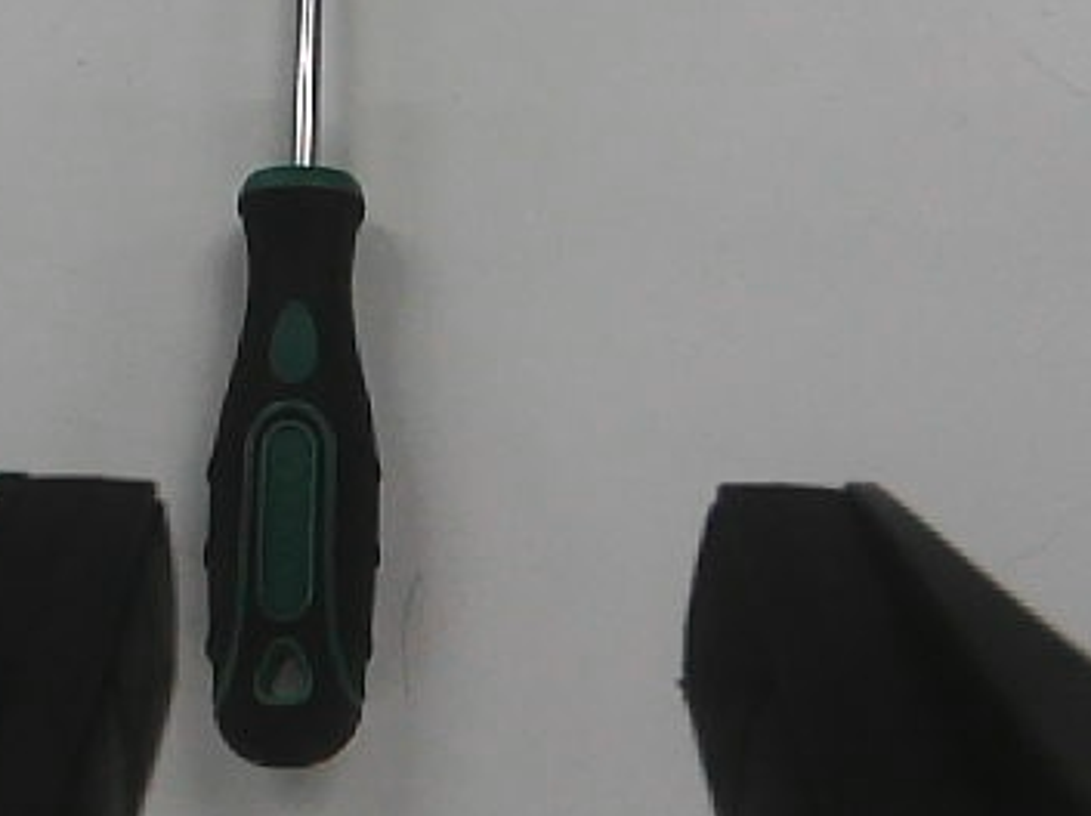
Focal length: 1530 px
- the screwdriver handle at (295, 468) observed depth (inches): 11
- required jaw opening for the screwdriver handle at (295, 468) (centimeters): 3
